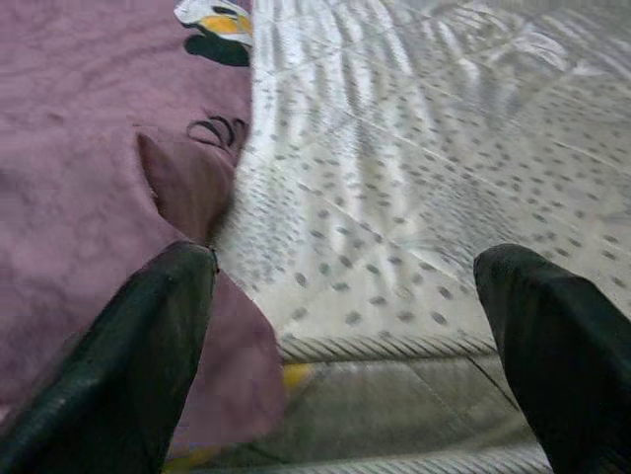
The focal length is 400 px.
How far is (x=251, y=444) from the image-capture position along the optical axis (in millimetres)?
193

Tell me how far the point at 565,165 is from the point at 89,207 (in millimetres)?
343

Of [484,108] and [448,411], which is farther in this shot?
[484,108]

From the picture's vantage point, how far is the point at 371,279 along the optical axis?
8.85 inches

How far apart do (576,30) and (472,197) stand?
46.9 centimetres

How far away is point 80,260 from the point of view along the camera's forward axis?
0.430ft

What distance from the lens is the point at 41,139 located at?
5.60 inches

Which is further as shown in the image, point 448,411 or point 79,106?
point 79,106

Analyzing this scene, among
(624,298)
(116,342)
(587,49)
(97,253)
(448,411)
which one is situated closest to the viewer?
(116,342)

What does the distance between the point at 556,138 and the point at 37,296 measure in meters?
0.391

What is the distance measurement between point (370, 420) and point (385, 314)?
0.052 meters

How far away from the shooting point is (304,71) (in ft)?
1.274

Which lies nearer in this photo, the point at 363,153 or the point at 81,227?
the point at 81,227

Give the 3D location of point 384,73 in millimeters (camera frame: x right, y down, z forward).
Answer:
(71, -162, 406)

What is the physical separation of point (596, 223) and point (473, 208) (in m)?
0.089

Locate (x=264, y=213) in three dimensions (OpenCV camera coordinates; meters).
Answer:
(-0.031, -0.012, 0.251)

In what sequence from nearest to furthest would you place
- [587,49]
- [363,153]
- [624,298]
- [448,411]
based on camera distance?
[448,411]
[624,298]
[363,153]
[587,49]

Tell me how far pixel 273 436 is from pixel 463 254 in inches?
5.88

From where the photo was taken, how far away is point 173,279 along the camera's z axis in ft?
0.251

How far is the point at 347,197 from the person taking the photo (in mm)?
270

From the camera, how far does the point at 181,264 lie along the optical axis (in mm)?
84

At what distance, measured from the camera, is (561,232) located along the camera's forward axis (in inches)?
10.58

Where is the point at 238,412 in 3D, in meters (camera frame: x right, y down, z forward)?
(-0.027, 0.063, 0.142)
